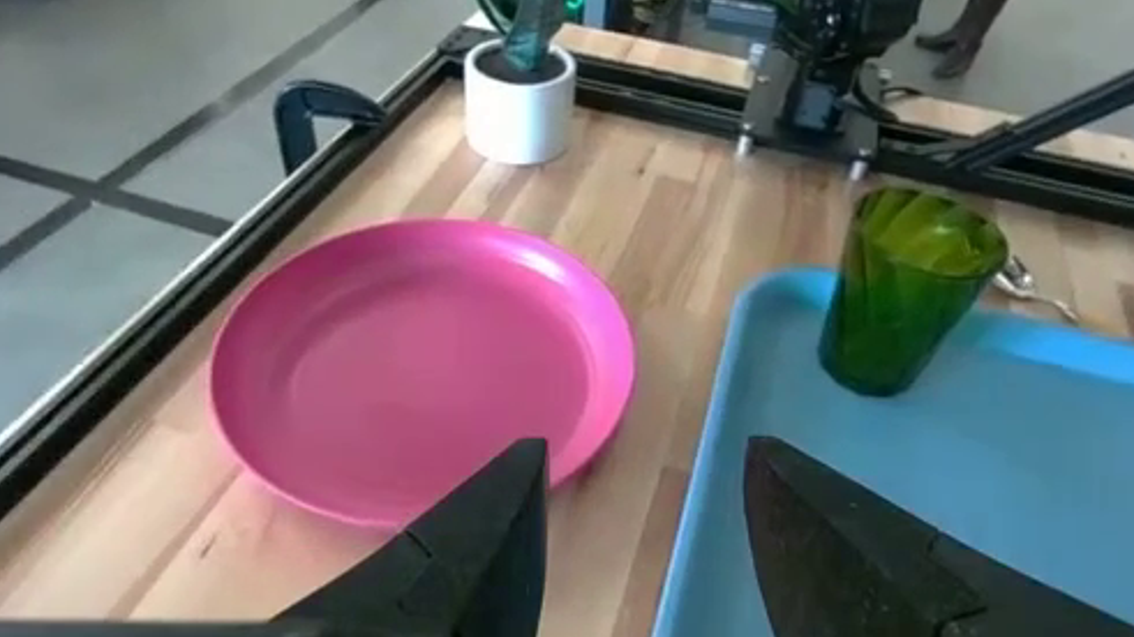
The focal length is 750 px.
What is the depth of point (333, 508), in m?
0.381
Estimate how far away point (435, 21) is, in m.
2.905
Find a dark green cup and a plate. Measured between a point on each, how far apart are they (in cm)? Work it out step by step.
Dark green cup: pixel (922, 248), depth: about 45.3 cm
Plate: pixel (426, 345), depth: about 49.3 cm
Gap in the image plane: about 31.5 cm
Depth gap = 49.3 - 45.3 = 4.0 cm
Total distance = sqrt(gap in the image plane^2 + depth gap^2) = sqrt(31.5^2 + 4.0^2) = 31.8 cm
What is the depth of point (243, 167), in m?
2.107
